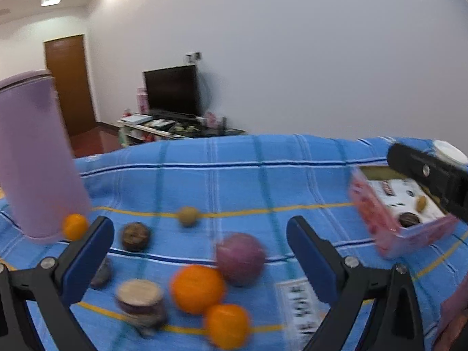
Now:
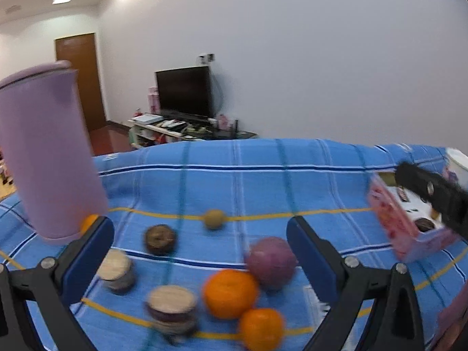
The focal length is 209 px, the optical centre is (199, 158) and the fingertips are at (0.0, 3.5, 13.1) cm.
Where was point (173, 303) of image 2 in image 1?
[140, 296]
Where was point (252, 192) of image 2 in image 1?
[227, 189]
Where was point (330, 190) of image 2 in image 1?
[309, 185]
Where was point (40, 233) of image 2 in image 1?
[27, 233]
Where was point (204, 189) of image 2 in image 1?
[181, 187]
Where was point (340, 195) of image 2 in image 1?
[320, 190]
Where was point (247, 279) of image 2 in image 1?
[213, 275]
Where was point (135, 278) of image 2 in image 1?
[111, 274]
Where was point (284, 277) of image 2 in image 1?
[251, 273]
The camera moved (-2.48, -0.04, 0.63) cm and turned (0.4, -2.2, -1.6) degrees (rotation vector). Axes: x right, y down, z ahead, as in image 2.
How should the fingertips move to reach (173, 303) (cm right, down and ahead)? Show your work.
Match in image 1: (140, 296)
Lens distortion: too large to triangulate
Depth by eye ≈ 12.5 cm
Right of the camera ≈ -1.9 cm
Down from the camera ≈ 10.6 cm
From the fingertips = (right, down, depth) - fingertips = (-1.9, 10.6, 12.5) - (0.0, 3.5, 13.1) = (-1.9, 7.1, -0.6) cm
Between the fingers? no
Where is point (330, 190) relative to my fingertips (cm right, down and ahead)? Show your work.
Match in image 1: (309, 185)
Lens distortion: too large to triangulate
Depth by eye ≈ 27.5 cm
Right of the camera ≈ 20.4 cm
Down from the camera ≈ 5.0 cm
From the fingertips = (right, down, depth) - fingertips = (20.4, 5.0, 27.5) - (0.0, 3.5, 13.1) = (20.4, 1.5, 14.4) cm
Between the fingers? no
